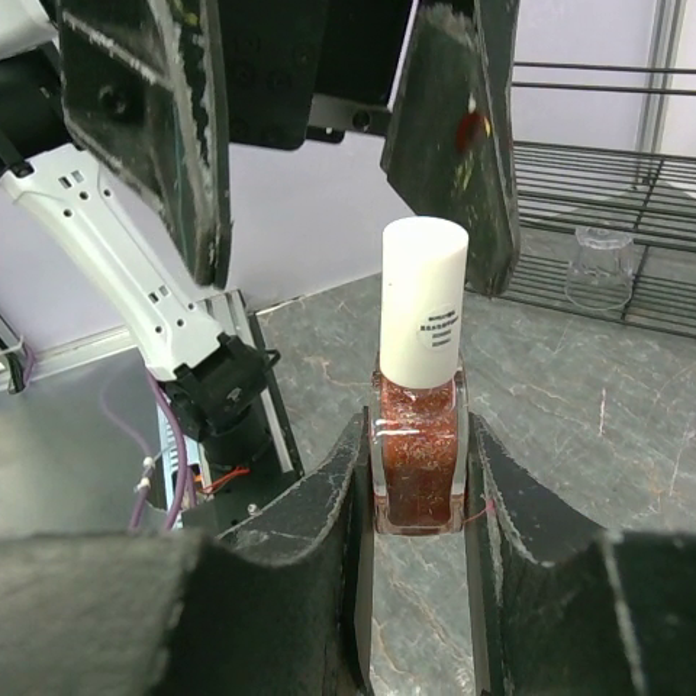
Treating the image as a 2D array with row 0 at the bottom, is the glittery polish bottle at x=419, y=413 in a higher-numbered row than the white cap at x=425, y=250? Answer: no
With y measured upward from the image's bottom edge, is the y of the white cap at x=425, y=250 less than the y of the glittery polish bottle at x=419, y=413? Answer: no
